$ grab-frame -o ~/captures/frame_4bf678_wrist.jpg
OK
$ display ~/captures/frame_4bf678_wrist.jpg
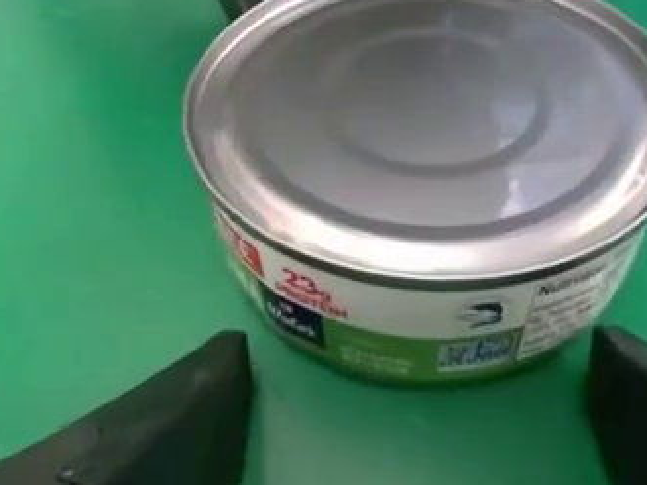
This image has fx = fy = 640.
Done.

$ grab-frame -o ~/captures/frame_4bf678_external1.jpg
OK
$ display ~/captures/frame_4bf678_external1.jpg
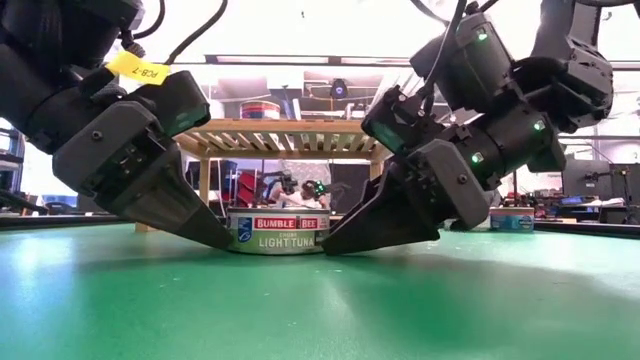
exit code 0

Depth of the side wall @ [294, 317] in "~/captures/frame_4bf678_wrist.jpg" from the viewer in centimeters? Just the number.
9.6
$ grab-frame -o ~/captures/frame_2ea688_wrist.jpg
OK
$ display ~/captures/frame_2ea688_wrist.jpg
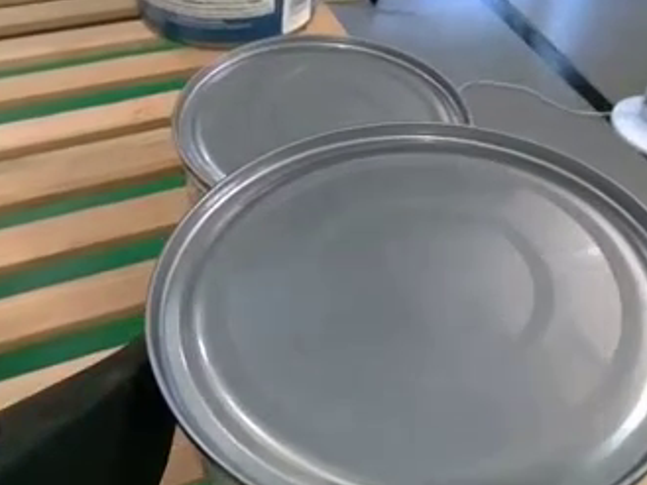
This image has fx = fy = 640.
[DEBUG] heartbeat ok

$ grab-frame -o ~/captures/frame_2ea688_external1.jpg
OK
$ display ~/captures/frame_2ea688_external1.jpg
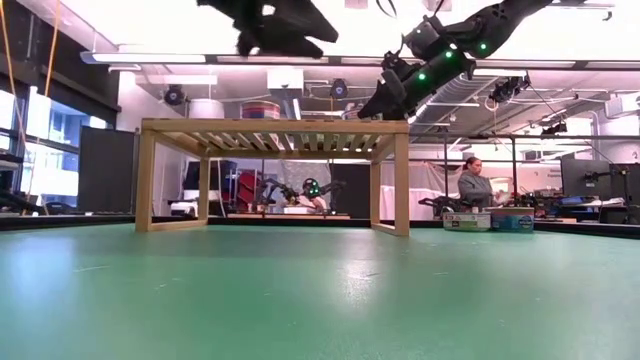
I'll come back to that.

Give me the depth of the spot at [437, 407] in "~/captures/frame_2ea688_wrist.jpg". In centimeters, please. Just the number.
8.2
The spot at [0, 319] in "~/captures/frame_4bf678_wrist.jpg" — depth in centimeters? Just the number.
12.0
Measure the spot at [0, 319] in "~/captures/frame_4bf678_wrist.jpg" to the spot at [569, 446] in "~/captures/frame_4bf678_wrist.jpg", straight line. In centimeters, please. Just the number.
10.2
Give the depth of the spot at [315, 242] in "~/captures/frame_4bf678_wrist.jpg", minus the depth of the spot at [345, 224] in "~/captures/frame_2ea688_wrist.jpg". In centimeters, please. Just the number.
-2.1
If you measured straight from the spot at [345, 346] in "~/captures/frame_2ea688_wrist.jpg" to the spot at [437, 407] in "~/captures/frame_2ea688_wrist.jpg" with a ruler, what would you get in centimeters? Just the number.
1.5
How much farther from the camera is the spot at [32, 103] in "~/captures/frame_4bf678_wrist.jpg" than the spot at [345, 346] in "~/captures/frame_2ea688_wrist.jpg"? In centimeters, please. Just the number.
7.1
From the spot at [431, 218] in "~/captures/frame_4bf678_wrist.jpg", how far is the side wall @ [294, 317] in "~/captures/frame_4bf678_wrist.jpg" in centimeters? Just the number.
2.6
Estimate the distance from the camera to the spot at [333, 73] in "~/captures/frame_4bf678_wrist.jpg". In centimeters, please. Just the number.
10.4
